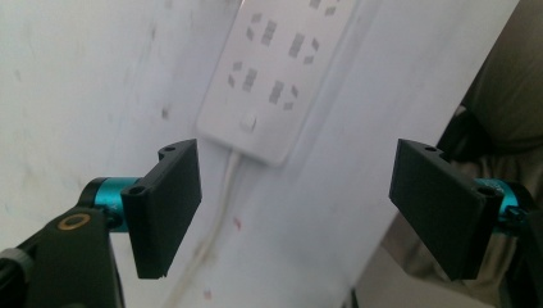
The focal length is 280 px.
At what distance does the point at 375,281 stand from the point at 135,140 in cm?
102.9

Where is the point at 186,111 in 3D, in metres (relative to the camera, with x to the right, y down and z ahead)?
(-0.085, -0.043, 0.277)

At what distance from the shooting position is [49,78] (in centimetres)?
27.9

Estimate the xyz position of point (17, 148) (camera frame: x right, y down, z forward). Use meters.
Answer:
(-0.273, -0.006, 0.296)

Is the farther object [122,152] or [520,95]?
[520,95]

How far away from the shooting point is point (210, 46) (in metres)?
0.26

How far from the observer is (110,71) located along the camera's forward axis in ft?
0.90

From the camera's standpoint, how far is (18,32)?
272 mm

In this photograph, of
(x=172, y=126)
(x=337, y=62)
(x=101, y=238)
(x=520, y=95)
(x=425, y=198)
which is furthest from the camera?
(x=520, y=95)

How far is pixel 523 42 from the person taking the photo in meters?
0.35

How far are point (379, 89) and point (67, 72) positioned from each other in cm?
30.9

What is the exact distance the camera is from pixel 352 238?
29.4 cm

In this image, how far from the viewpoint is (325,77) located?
0.865ft

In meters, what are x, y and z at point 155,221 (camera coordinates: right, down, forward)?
(-0.031, 0.018, 0.074)

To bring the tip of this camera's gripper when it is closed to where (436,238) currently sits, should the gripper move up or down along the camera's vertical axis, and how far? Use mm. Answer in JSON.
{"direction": "down", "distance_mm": 19}

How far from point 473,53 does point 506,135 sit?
23.9cm

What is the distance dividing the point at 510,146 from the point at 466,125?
0.09m

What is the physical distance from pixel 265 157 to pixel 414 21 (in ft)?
0.60

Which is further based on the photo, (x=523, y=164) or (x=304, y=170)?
(x=523, y=164)

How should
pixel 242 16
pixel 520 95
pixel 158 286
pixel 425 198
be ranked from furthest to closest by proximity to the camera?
pixel 520 95 → pixel 158 286 → pixel 242 16 → pixel 425 198

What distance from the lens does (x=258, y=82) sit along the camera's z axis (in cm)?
24.0

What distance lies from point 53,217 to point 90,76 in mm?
165

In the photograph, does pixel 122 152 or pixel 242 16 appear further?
pixel 122 152

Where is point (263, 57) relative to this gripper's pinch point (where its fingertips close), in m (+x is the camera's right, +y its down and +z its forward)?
(-0.017, -0.090, 0.122)

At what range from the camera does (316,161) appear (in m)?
0.28

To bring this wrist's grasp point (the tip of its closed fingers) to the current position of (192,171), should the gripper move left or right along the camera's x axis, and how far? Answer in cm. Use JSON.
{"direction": "left", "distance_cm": 4.0}

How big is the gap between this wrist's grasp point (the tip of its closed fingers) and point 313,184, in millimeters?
176
